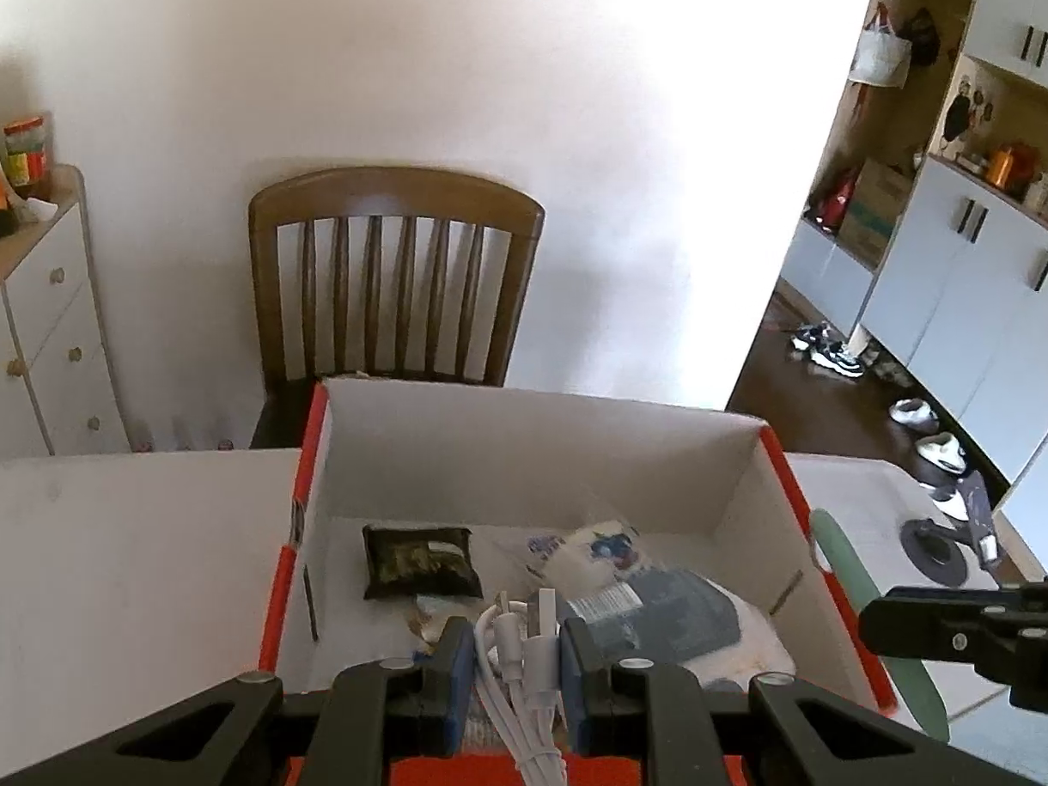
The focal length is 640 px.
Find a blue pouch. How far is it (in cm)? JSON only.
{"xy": [659, 616], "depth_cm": 28.3}
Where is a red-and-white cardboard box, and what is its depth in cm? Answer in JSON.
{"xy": [745, 466], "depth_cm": 41.0}
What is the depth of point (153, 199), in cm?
82.3
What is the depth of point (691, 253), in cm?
112.4
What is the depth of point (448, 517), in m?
0.423
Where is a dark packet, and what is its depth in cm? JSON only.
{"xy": [423, 562], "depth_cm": 36.4}
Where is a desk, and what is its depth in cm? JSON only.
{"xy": [47, 543], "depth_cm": 34.9}
